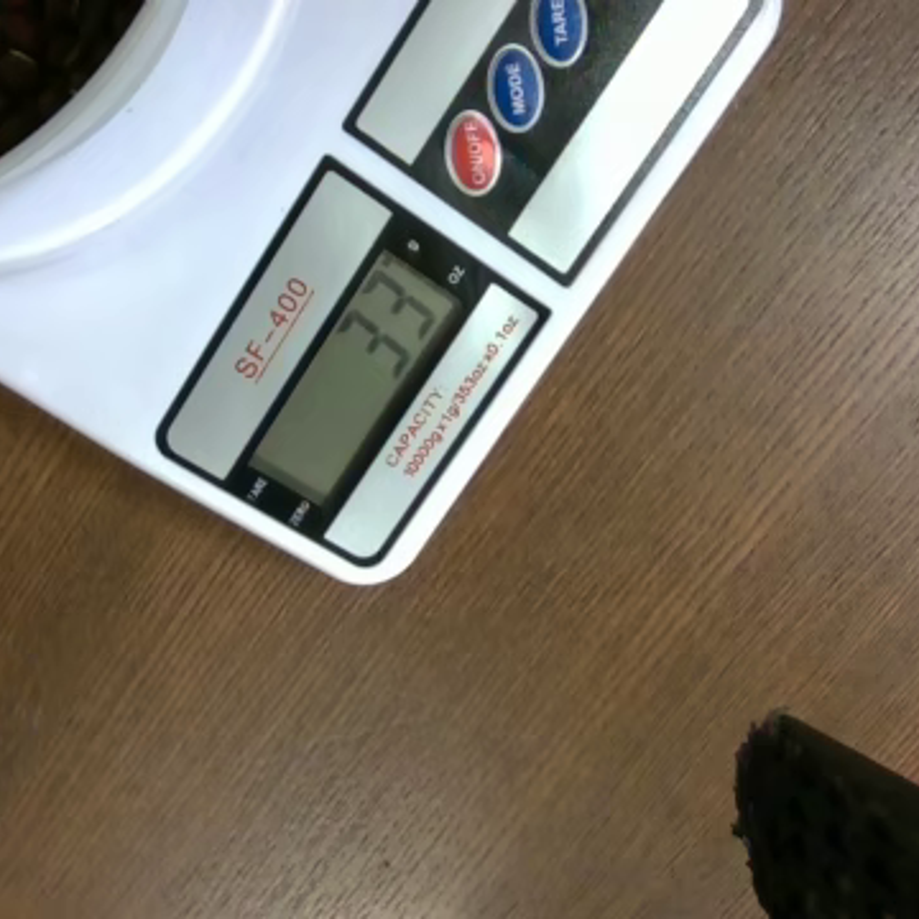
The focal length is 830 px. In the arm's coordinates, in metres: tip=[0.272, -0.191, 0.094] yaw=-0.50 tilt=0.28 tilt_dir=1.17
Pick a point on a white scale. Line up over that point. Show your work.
White scale: at (276, 284)
Spot straight below the gripper: (374, 545)
Error right in the image ≈ -0.020 m
Error up in the image ≈ 0.055 m
Image right, in the arm's axes = (cos(yaw), sin(yaw)) = (cos(-0.50), sin(-0.50)) = (0.878, -0.479)
Image up, in the arm's axes = (-sin(yaw), cos(yaw)) = (0.479, 0.878)
Move = error right × image right + error up × image up = -0.020 × (0.878, -0.479) + 0.055 × (0.479, 0.878) = (0.009, 0.058) m
New position = tip + move = (0.272, -0.191) + (0.009, 0.058) = (0.281, -0.133) m
Length of the move = √(0.009² + 0.058²) = 0.059 m
Lined up before the move (within 0.02 m)? 0.059 ≥ 0.02, so no
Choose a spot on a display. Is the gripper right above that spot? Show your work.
Display: at (373, 353)
Spot straight below the gripper: (374, 545)
Error right in the image ≈ -0.001 m
Error up in the image ≈ 0.042 m
Image right, in the arm's axes = (cos(yaw), sin(yaw)) = (cos(-0.50), sin(-0.50)) = (0.878, -0.479)
Image up, in the arm's axes = (-sin(yaw), cos(yaw)) = (0.479, 0.878)
Move = error right × image right + error up × image up = -0.001 × (0.878, -0.479) + 0.042 × (0.479, 0.878) = (0.019, 0.037) m
New position = tip + move = (0.272, -0.191) + (0.019, 0.037) = (0.291, -0.154) m
Length of the move = √(0.019² + 0.037²) = 0.042 m
Lined up (within 0.02 m)? 0.042 ≥ 0.02, so no
